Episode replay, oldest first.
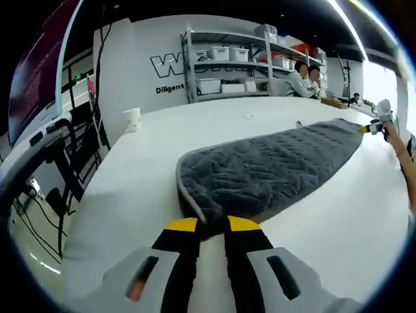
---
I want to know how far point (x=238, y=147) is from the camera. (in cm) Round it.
About 24 cm

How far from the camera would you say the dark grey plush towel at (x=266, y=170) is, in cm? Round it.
About 17 cm

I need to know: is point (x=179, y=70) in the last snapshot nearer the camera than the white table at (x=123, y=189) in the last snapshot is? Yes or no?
No

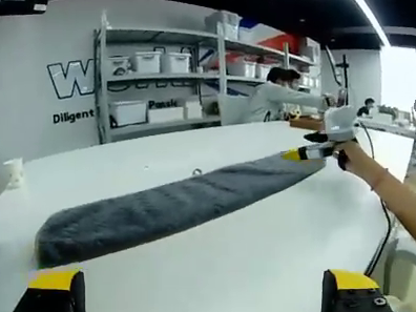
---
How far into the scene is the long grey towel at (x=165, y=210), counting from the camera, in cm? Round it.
About 36 cm

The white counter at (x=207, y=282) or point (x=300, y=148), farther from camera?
Point (x=300, y=148)

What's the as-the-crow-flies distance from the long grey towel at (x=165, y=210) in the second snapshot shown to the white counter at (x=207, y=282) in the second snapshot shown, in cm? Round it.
About 17 cm

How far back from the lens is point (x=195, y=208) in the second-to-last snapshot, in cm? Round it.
About 12 cm

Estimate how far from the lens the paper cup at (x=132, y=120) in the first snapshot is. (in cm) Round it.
About 44 cm

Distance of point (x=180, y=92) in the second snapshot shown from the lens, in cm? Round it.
About 311 cm

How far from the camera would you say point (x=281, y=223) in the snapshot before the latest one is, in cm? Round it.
About 12 cm

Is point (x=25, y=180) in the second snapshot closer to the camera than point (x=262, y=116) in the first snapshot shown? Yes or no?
No

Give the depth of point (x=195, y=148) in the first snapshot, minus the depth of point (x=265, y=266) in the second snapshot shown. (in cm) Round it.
5 cm

